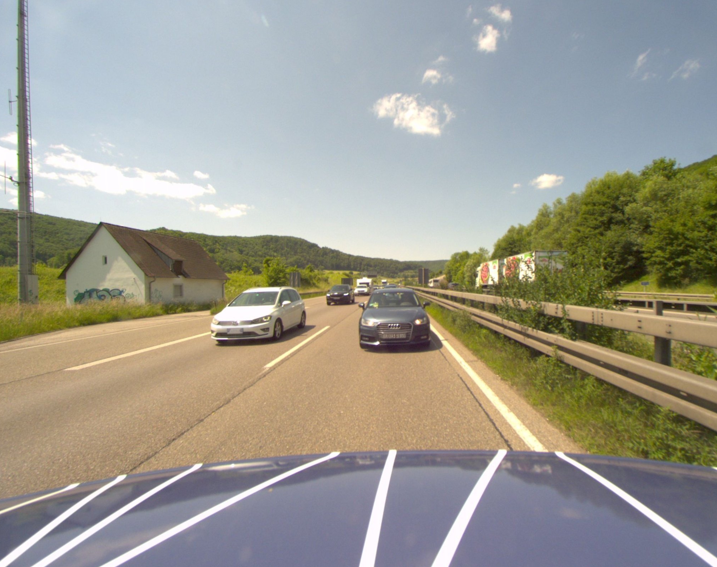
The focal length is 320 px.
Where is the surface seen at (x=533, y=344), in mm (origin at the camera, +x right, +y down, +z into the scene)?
(2749, 959, 4769)

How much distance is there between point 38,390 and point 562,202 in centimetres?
6859

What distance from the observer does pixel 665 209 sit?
28361 millimetres

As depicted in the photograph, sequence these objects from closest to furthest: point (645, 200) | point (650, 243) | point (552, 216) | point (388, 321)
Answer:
1. point (388, 321)
2. point (650, 243)
3. point (645, 200)
4. point (552, 216)

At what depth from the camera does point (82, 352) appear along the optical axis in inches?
403

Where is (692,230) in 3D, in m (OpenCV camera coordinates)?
(27.68, -4.34, 23.92)

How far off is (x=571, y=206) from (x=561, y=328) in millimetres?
54034

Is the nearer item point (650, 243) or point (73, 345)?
point (73, 345)

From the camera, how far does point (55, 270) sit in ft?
116

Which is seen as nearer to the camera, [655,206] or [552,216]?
[655,206]

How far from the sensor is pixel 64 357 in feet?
31.4

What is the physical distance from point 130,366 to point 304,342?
4037mm

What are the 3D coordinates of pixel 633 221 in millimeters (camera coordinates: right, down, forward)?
(30481, -6874, 32744)

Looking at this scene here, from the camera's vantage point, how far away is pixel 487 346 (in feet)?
22.8

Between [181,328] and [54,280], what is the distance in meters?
26.7

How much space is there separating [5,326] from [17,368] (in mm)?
7061

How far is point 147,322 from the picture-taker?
2024 cm

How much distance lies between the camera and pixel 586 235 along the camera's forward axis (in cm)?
3640

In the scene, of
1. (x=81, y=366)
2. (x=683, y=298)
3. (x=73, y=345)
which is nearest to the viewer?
(x=81, y=366)

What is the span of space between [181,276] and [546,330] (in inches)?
1248

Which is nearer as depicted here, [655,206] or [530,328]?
[530,328]

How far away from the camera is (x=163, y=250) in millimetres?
30155

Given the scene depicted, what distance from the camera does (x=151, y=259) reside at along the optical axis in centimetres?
2859
